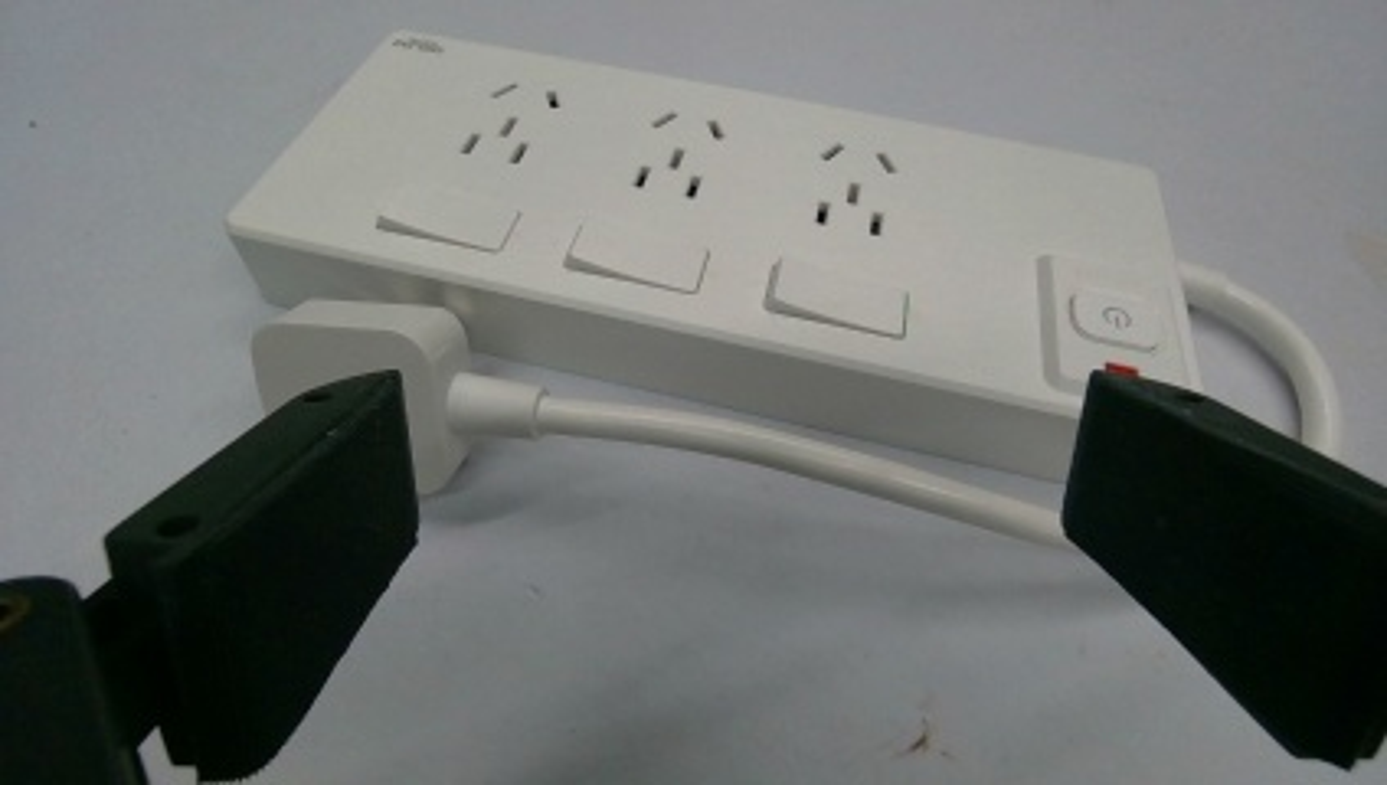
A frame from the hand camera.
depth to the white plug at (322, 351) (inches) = 5.1
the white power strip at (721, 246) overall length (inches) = 8.3
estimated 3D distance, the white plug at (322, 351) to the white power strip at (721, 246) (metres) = 0.084
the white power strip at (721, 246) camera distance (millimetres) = 160
